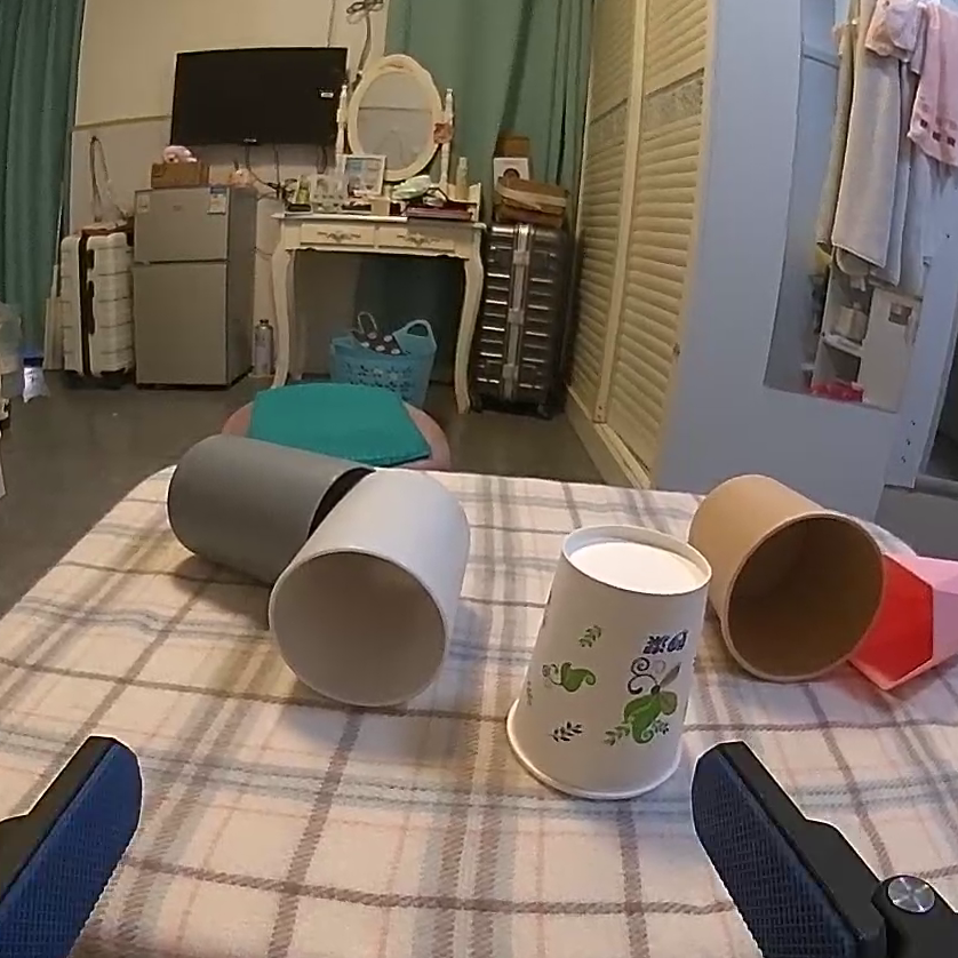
Question: To widen the gap between the white cup seen at [601, 708] and the brown cup seen at [798, 574] by moving only the white cup seen at [601, 708], should it be shoved right or left in the image?
Answer: left

Question: After rotating the image a quarter turn to the left, would the brown cup seen at [798, 574] sit below or above the white cup seen at [601, 708]?
Answer: above

Question: A rope from the camera is just long enough to reach the white cup seen at [601, 708]. Would it reach the brown cup seen at [798, 574] too?
Answer: no

